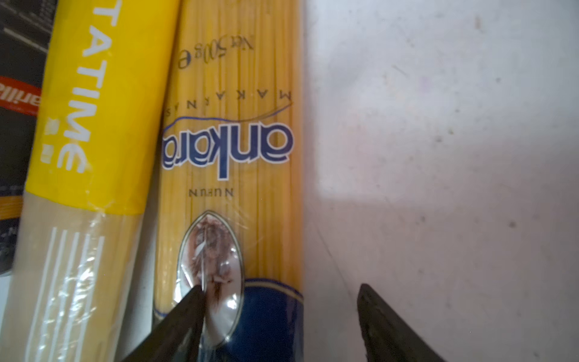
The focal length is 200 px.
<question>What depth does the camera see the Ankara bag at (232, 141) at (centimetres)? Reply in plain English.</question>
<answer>The Ankara bag at (232, 141) lies at roughly 9.5 cm from the camera.</answer>
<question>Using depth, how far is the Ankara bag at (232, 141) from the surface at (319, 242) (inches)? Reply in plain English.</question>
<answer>The distance separating the Ankara bag at (232, 141) and the surface at (319, 242) is roughly 2.6 in.</answer>
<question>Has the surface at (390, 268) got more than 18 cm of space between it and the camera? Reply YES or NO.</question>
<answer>NO.</answer>
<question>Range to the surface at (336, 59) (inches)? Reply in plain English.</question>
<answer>In camera coordinates, the surface at (336, 59) has a depth of 4.4 in.</answer>
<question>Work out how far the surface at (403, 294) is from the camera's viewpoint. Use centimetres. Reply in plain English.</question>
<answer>The surface at (403, 294) has a depth from the camera of 9.8 cm.</answer>
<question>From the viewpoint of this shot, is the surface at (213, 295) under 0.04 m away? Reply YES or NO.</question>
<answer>NO.</answer>
